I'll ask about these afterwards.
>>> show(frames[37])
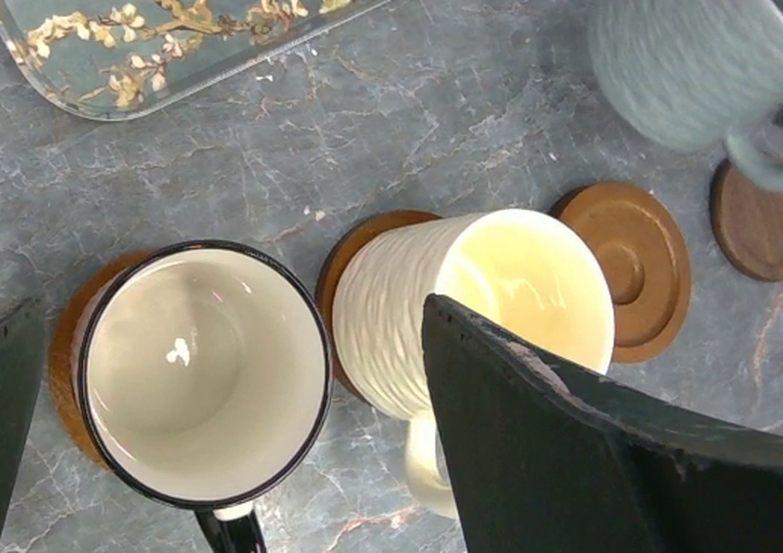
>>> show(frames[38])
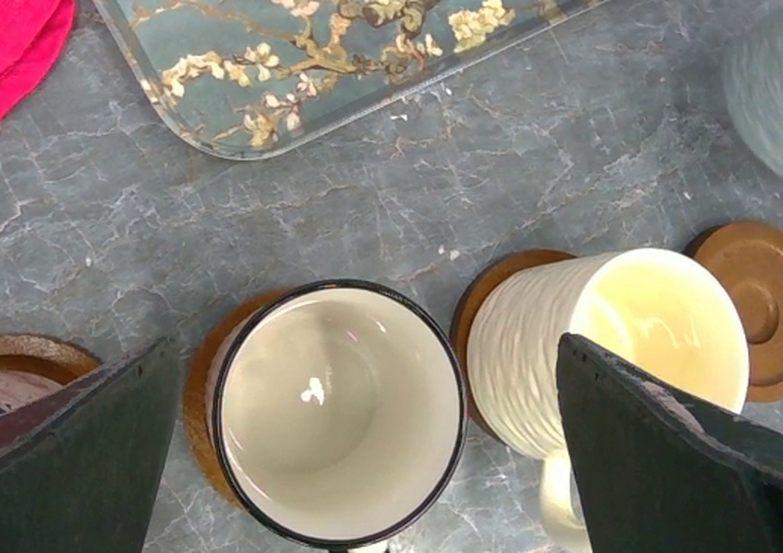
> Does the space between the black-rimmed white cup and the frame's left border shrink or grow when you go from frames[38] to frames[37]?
shrink
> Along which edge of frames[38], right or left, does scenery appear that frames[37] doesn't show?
left
